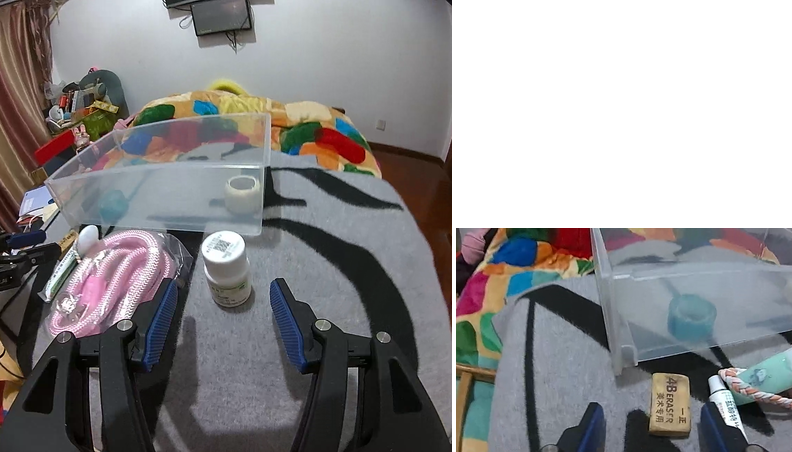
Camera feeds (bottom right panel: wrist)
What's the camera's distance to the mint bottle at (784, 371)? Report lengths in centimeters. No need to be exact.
The camera is 12 cm from the mint bottle at (784, 371).

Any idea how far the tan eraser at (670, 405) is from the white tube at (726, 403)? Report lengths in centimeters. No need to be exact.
Around 3 cm.

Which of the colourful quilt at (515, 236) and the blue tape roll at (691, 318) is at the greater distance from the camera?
That's the colourful quilt.

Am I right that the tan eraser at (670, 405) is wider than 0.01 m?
Yep

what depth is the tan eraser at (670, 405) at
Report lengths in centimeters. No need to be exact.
It's roughly 13 cm from the lens.

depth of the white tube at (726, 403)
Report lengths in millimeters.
I'd estimate 125 mm.

